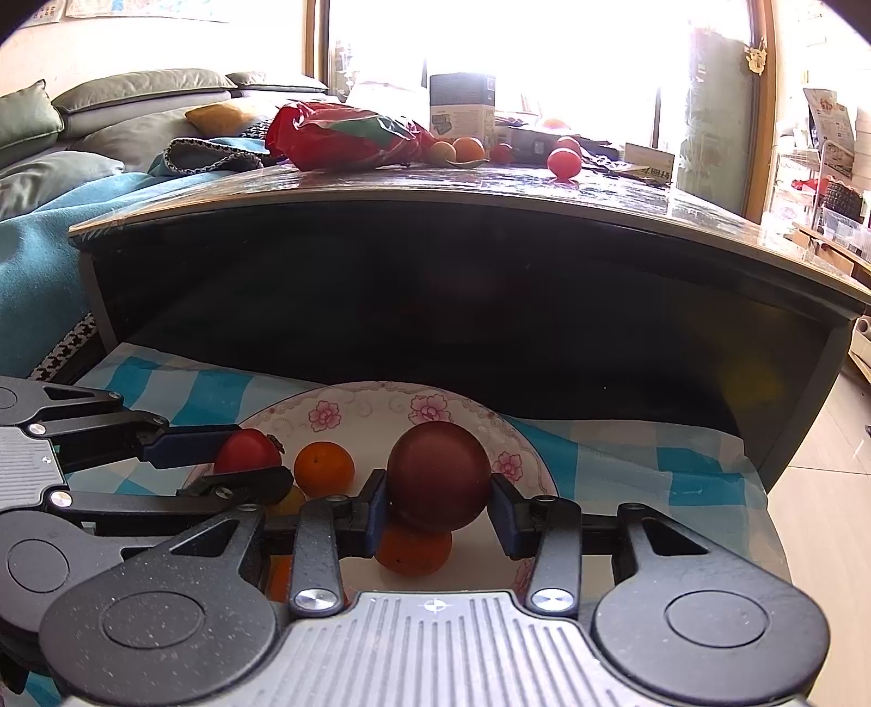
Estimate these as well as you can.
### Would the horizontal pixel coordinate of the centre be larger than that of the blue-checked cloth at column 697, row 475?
No.

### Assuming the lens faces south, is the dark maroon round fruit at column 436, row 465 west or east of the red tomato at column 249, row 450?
West.

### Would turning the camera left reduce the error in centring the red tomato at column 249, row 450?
Yes.

